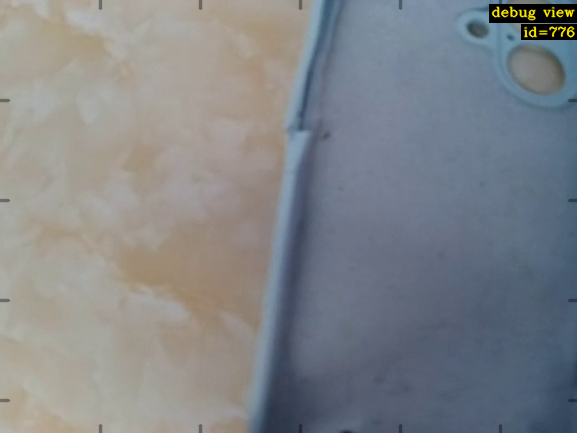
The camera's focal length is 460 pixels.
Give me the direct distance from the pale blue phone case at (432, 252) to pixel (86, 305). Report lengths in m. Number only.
0.089
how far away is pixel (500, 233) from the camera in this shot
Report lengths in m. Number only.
0.102
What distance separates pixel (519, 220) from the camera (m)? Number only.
0.102
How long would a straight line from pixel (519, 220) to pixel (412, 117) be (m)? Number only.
0.036
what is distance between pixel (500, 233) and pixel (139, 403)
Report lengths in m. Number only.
0.098
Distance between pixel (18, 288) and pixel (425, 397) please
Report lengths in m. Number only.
0.111
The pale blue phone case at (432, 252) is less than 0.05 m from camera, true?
nope
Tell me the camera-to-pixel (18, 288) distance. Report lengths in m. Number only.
0.119
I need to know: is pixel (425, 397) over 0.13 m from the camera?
nope
